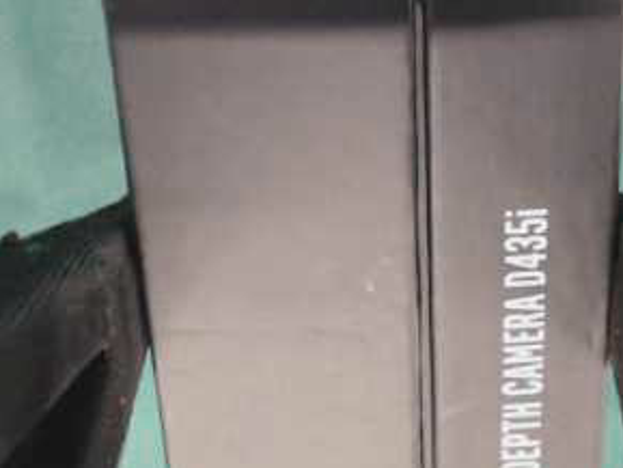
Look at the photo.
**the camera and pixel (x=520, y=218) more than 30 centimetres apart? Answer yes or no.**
No.

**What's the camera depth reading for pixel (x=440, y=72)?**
~13.5 centimetres.

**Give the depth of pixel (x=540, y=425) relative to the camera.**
~15.3 centimetres.

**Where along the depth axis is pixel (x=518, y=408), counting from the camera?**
~15.2 centimetres.

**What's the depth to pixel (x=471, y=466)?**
~15.5 centimetres.

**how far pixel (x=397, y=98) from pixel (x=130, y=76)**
~2.7 centimetres.

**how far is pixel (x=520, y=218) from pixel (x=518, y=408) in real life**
~2.3 centimetres.

